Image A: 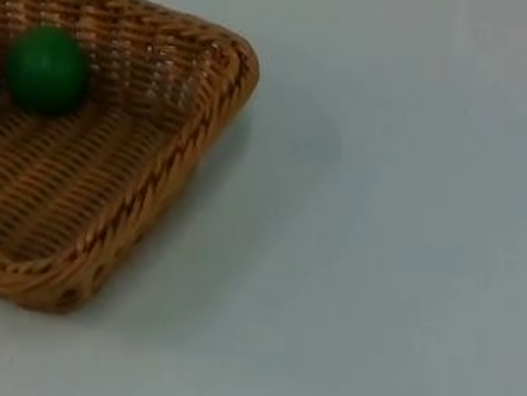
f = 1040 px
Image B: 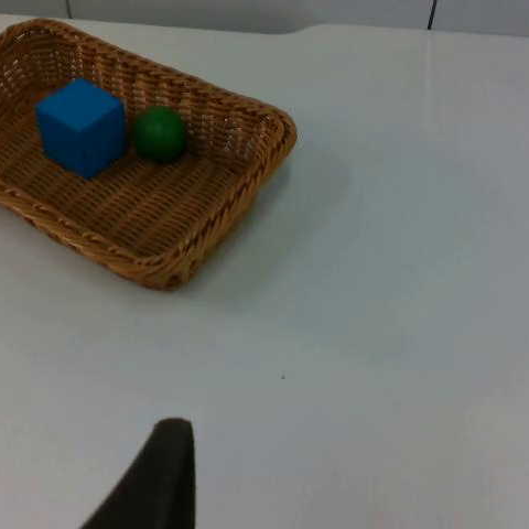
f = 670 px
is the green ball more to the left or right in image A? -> left
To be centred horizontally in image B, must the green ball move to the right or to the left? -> right
